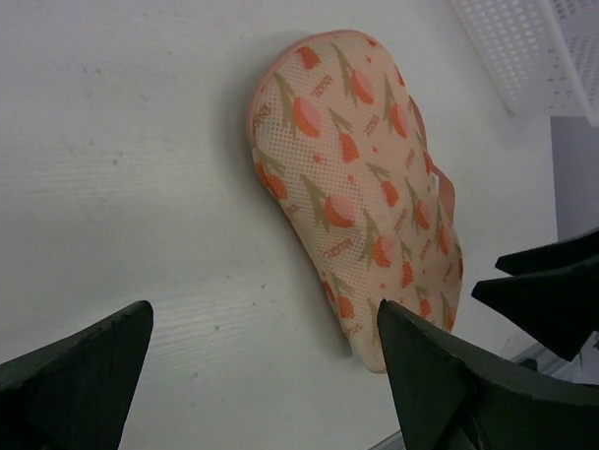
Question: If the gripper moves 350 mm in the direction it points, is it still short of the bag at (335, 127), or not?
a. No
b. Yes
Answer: a

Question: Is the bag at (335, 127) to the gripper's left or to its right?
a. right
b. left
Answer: a

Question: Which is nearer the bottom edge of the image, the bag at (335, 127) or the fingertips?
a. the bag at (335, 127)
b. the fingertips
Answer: b

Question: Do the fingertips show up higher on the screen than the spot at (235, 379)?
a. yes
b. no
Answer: a

